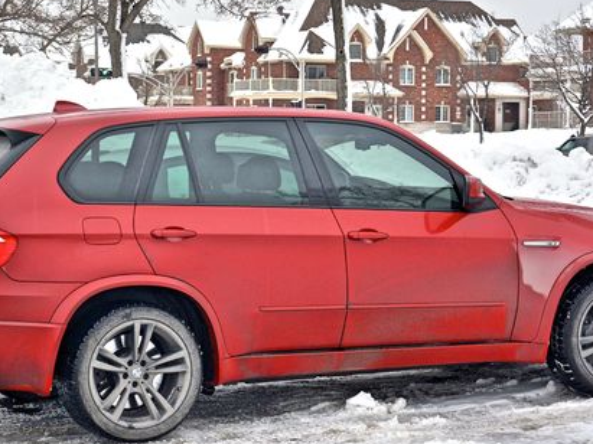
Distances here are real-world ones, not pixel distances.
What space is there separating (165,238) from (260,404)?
4.42ft

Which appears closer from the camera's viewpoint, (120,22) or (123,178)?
(123,178)

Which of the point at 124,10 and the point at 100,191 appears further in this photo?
the point at 124,10

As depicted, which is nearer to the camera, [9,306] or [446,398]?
[9,306]

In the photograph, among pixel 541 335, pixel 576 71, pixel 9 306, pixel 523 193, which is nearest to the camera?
pixel 9 306

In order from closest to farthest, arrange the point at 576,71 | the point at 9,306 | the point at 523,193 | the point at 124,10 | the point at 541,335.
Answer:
the point at 9,306, the point at 541,335, the point at 523,193, the point at 124,10, the point at 576,71

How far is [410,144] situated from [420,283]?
32.0 inches

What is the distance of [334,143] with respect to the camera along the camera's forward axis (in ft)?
21.0

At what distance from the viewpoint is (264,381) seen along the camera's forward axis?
238 inches

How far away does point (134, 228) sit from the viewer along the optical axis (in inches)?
224

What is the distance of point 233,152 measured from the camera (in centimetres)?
612

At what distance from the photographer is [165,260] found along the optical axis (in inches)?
226

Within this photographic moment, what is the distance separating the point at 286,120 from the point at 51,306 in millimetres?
1675

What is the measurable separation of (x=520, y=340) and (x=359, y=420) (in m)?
1.06

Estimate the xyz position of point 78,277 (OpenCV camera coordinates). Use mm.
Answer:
(-1038, 265, 5548)

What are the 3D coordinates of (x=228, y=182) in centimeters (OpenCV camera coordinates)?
(-35, -20, 602)

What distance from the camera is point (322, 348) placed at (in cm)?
609

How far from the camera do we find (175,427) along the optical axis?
19.1 ft

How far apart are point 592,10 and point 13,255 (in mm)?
67321

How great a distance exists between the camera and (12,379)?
18.1ft

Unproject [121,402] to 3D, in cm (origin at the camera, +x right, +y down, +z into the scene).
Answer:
(-85, 88, 567)

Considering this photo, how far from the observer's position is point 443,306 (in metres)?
6.33

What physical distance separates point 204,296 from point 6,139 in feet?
4.21
